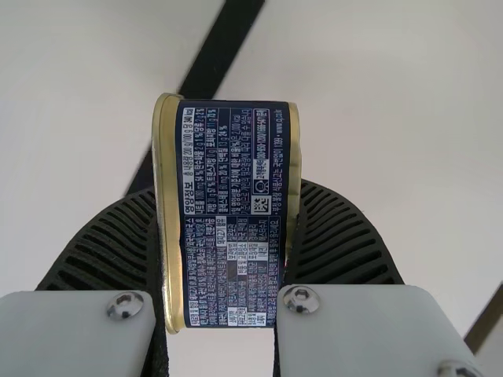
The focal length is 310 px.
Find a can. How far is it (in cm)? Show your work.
Position in the image: (228, 159)
Opposite edges: (223, 101), (235, 326)
Apparent size = sqrt((235 - 223)**2 + (326 - 101)**2) = 225 px
Real size ~ 7.7 cm
Depth = focal length * real size / apparent size = 310 * 7.7 / 225 = 10.6 cm
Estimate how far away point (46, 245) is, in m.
0.222
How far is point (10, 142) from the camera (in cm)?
20.7
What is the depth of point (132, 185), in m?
0.220
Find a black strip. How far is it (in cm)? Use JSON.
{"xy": [233, 23], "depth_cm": 20.7}
